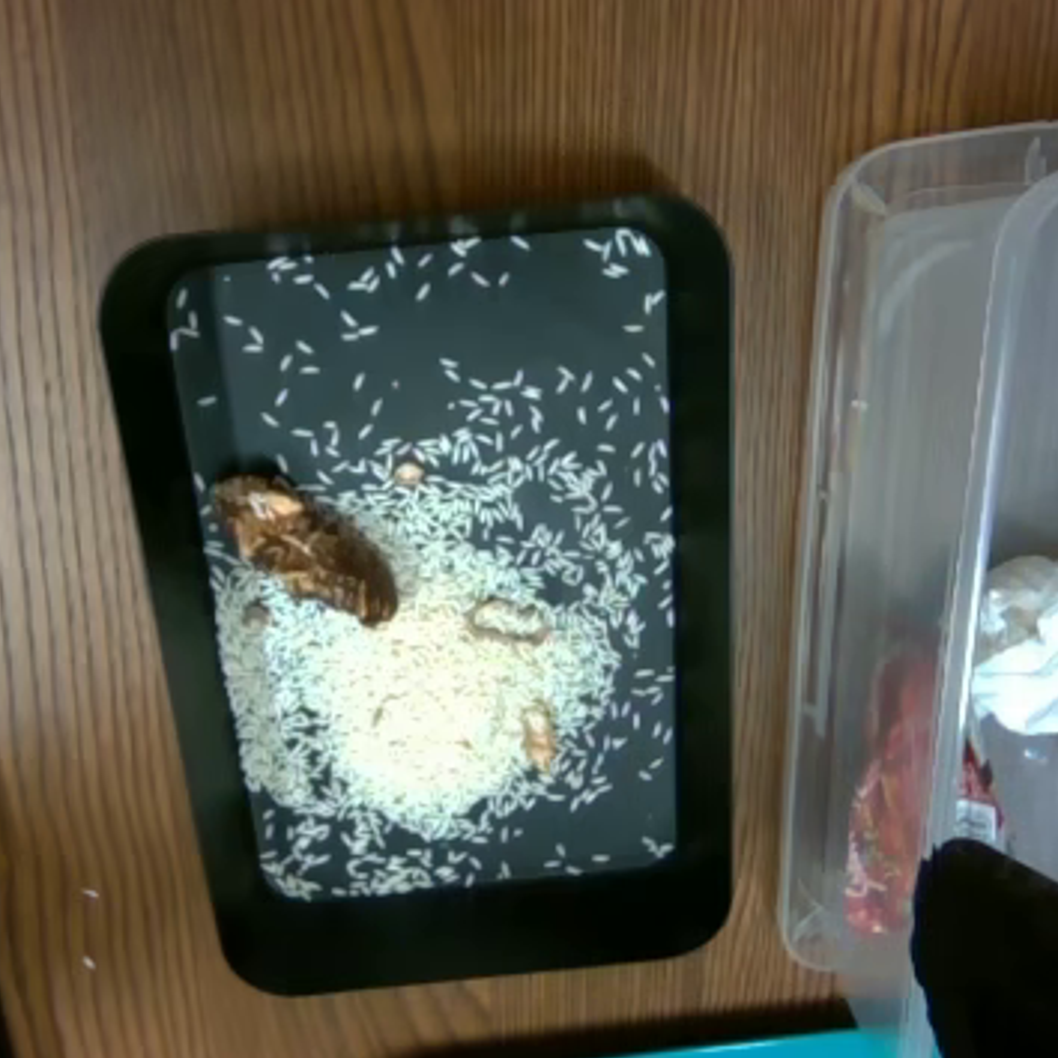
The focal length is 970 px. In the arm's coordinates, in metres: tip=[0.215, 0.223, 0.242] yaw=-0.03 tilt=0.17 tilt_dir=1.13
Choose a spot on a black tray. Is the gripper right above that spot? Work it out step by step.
Black tray: pixel (644, 907)
Spot straight below the gripper: (409, 420)
Error right in the image ≈ 0.095 m
Error up in the image ≈ -0.200 m
Image right, in the arm's axes = (cos(yaw), sin(yaw)) = (cos(-0.03), sin(-0.03)) = (1.000, -0.030)
Image up, in the arm's axes = (-sin(yaw), cos(yaw)) = (0.030, 1.000)
Move = error right × image right + error up × image up = 0.095 × (1.000, -0.030) + (-0.200) × (0.030, 1.000) = (0.089, -0.203) m
New position = tip + move = (0.215, 0.223) + (0.089, -0.203) = (0.304, 0.020) m
Distance to move = √(0.089² + (-0.203)²) = 0.222 m
Lined up (within 0.02 m)? 0.222 ≥ 0.02, so no
